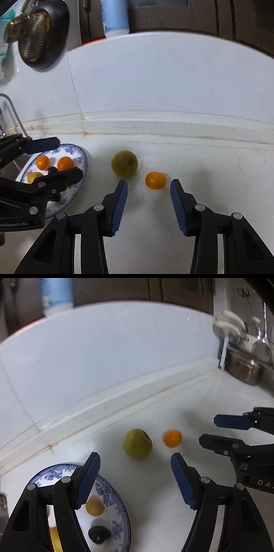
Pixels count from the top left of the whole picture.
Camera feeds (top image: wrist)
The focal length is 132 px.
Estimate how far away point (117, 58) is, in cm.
23.0
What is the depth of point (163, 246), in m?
0.148
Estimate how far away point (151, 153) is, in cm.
29.1
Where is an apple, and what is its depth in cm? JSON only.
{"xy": [124, 163], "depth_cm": 22.1}
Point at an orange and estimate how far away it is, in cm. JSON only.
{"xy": [155, 180], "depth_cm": 21.0}
